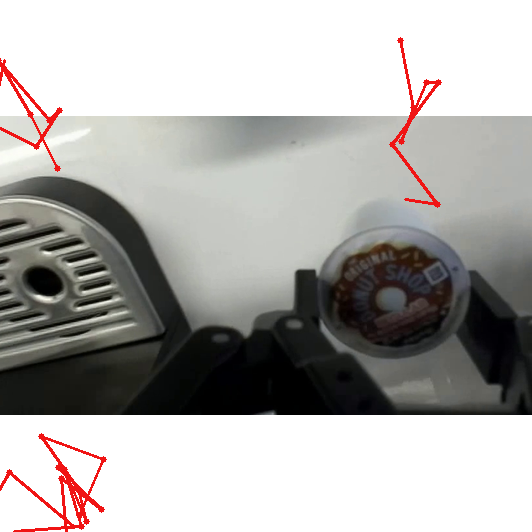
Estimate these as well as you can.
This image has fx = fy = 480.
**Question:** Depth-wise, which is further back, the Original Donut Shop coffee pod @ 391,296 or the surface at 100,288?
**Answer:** Looks like the surface at 100,288.

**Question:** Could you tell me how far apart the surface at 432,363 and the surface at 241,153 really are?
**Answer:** Around 22.3 centimeters, point to point.

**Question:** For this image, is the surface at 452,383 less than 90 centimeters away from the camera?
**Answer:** Yes

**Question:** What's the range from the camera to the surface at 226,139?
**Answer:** About 29.8 centimeters from the camera.

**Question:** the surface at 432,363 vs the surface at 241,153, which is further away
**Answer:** It's the surface at 432,363.

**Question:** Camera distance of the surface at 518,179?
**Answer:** That's 29.6 centimeters.

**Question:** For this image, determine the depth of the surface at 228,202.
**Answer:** I'd say 31.9 centimeters.

